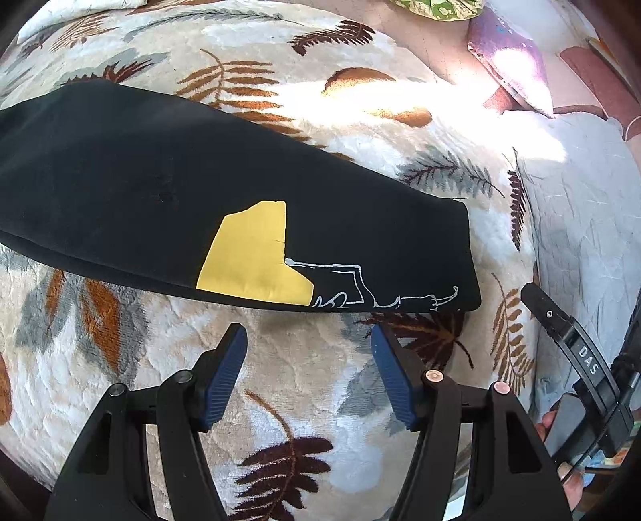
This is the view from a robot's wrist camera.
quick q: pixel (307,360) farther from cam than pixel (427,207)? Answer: no
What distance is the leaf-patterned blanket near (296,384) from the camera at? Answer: 0.132 m
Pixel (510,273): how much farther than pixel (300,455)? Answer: 0.118 m
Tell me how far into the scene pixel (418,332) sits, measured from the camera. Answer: 0.170 m
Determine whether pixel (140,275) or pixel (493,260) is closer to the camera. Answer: pixel (140,275)
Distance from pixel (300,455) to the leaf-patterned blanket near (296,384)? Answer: 0.049 m
